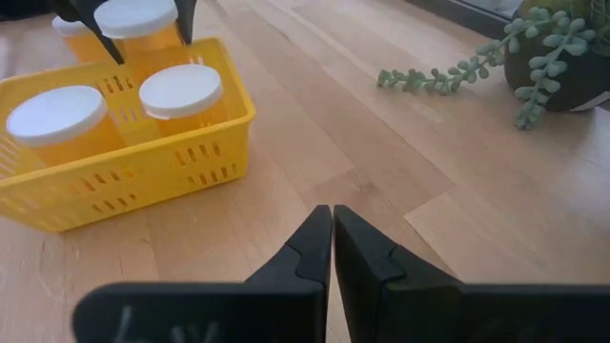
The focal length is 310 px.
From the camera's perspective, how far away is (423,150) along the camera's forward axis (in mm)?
234

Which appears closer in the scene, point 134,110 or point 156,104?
point 156,104

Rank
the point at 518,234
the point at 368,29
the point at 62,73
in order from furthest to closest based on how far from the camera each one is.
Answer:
1. the point at 368,29
2. the point at 62,73
3. the point at 518,234

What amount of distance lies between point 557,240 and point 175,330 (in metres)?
0.216

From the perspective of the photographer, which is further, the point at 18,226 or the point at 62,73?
the point at 62,73

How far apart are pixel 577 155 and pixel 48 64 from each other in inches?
20.15

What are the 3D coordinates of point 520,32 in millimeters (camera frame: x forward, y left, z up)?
(232, -163, 104)

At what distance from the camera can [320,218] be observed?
0.091 metres

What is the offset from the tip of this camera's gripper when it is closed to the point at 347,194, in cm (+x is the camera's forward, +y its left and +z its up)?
(9.8, -1.8, 0.3)

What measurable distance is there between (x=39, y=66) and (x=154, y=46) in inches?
8.69

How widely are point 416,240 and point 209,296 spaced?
16.8cm

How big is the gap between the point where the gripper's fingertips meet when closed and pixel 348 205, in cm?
9.4

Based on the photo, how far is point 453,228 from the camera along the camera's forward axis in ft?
0.614

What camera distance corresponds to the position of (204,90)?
0.174 meters

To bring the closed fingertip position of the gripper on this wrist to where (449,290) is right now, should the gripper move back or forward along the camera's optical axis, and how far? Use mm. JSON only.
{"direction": "back", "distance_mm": 73}

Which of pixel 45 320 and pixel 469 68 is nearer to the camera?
pixel 45 320

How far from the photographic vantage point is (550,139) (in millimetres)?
235

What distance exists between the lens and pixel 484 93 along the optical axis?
27.9 centimetres

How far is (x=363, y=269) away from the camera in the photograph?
0.225ft

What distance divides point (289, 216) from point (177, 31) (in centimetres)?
14.8

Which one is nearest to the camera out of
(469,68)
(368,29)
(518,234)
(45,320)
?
(45,320)

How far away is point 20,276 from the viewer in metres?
0.174

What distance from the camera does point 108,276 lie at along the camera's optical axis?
0.173 metres

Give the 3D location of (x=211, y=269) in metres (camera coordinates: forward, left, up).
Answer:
(0.174, 0.052, -0.055)

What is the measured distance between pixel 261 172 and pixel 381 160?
0.288 ft

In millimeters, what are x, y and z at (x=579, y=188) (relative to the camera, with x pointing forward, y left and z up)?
(203, -182, -11)

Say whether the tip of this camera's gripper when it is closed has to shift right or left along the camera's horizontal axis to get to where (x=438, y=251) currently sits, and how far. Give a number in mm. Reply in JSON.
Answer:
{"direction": "right", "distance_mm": 67}
